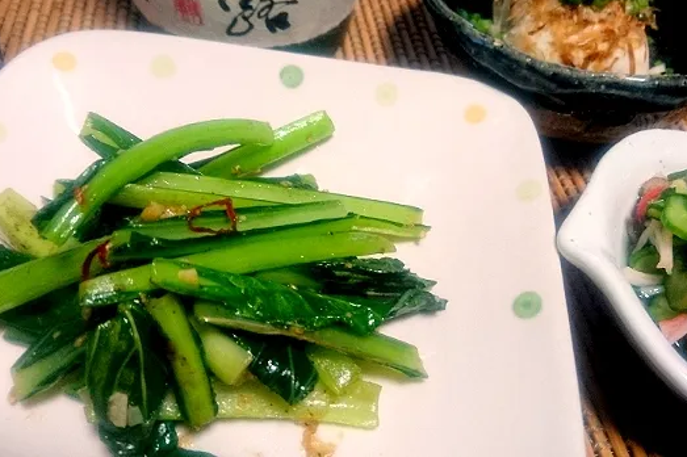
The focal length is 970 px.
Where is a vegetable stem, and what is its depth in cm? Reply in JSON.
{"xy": [238, 260], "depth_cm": 25.1}
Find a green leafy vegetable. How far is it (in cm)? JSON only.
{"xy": [265, 300], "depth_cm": 24.2}
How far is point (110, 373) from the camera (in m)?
0.231
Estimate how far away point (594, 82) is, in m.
0.288
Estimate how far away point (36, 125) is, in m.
0.285
